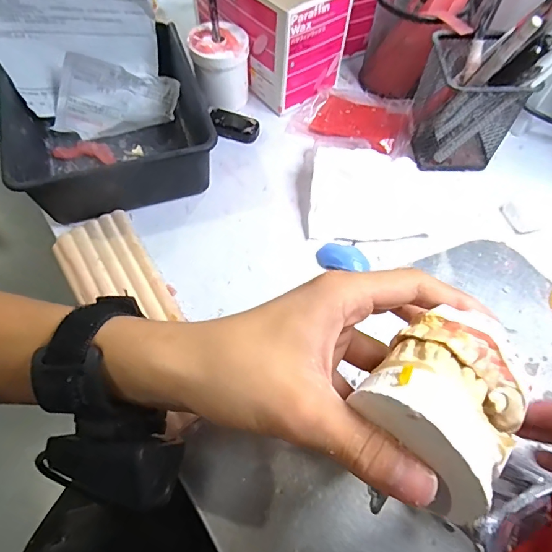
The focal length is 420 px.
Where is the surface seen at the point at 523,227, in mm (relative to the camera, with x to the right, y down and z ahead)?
(226, -44, 379)

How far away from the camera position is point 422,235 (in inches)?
14.54

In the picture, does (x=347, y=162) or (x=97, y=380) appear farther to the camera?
(x=347, y=162)

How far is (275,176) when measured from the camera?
15.80 inches

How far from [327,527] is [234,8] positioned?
1.442ft

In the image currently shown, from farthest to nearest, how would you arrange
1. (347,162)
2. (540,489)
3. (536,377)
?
1. (347,162)
2. (536,377)
3. (540,489)

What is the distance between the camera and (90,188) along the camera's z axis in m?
0.33

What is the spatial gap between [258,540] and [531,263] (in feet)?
1.02

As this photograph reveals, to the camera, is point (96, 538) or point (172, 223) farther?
point (96, 538)

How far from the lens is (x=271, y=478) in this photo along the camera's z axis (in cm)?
27.5

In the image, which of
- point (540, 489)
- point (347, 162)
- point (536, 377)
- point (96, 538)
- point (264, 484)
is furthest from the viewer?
point (96, 538)

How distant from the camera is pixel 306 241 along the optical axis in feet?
1.20

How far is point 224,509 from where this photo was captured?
269mm

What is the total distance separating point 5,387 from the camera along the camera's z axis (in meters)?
0.22

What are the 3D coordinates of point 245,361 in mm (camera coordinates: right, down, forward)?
(-12, 35, 174)

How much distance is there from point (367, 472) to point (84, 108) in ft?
1.33

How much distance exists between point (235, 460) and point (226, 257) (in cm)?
15.8

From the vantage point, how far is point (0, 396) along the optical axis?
222mm

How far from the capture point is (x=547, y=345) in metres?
0.33

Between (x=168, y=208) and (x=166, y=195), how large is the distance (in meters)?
0.01

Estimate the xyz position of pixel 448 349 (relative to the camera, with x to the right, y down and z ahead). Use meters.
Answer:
(0.070, 0.030, 0.170)

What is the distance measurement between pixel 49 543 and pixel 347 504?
36.0cm

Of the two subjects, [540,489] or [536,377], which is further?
[536,377]
